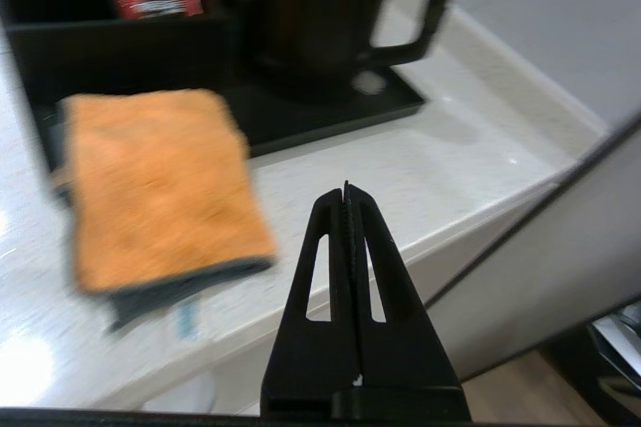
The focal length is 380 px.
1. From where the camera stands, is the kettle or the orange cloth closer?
the orange cloth
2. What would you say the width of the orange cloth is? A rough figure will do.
about 0.11 m
